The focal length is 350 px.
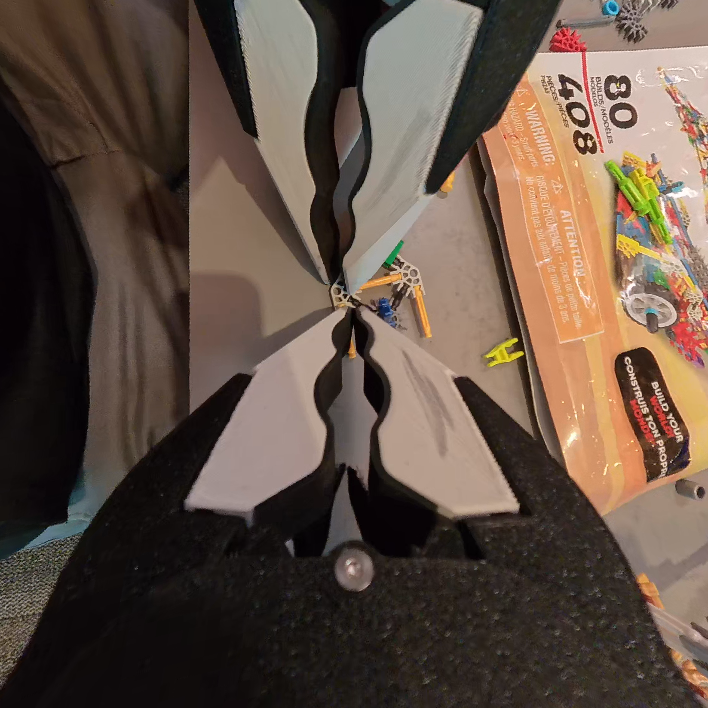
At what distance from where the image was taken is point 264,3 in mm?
86

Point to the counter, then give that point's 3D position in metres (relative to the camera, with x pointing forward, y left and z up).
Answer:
[457,291], at (0.178, -0.054, 0.032)

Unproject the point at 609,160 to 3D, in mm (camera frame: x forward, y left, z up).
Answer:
(198, -149, 113)

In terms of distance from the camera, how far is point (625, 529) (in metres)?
0.189

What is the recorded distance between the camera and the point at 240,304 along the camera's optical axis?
15.6 centimetres

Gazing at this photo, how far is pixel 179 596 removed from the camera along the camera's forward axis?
0.049m

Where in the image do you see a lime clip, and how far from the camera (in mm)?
(501, 354), 176 mm

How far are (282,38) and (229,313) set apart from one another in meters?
0.099

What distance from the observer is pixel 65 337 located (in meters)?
0.205

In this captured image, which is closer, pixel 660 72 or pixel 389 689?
pixel 389 689

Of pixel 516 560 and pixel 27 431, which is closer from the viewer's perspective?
pixel 516 560

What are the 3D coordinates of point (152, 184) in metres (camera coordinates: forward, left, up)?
(0.256, 0.149, 0.126)

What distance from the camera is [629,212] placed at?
19.8 centimetres

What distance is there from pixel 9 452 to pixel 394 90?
0.786 ft

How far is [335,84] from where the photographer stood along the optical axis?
100 millimetres

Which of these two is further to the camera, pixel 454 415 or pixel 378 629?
pixel 454 415

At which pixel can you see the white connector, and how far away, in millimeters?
(341, 294), 162 millimeters

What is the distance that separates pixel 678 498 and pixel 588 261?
14.7 cm

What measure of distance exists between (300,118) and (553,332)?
14.6 centimetres

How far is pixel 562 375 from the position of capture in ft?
0.557
